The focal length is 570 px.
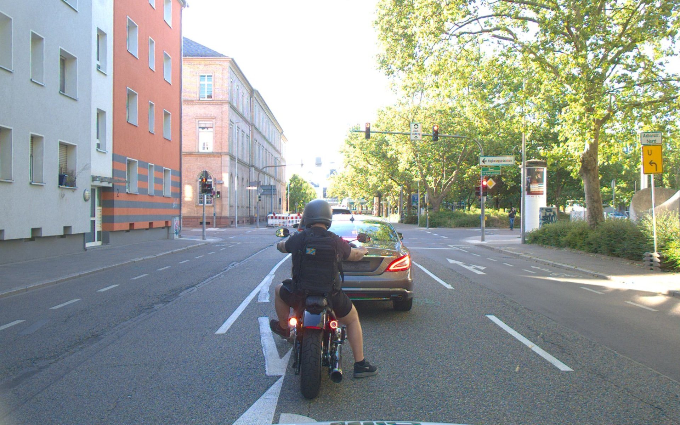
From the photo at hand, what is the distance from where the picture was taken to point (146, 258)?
1874 cm

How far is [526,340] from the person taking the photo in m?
6.94

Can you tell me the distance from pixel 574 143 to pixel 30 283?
61.4 ft

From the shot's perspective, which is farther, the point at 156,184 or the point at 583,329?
the point at 156,184

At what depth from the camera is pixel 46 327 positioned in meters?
7.82

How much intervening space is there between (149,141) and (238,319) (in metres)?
19.7

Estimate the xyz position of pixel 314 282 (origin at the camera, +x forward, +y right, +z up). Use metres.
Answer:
(4.83, -0.26, -0.59)

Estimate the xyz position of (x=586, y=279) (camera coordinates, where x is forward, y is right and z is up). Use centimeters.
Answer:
(1362, 574, -161)

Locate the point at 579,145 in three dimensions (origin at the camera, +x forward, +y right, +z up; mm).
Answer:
(21657, 8858, 2296)

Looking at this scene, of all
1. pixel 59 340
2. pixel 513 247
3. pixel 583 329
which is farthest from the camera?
pixel 513 247

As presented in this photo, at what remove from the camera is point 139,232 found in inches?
990

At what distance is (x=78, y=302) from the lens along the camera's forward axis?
9778 mm

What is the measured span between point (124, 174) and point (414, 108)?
35368 millimetres

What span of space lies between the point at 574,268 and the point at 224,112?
121 feet

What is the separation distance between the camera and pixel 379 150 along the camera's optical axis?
7016cm

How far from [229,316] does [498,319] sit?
394cm

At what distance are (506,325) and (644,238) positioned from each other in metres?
10.6

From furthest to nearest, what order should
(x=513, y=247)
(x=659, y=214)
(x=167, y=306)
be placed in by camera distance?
(x=513, y=247) > (x=659, y=214) > (x=167, y=306)

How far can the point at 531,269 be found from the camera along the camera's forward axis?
625 inches

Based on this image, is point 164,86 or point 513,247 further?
point 164,86

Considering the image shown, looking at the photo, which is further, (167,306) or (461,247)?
(461,247)

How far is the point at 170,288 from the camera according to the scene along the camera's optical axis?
11766mm

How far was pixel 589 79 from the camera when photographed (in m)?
17.7
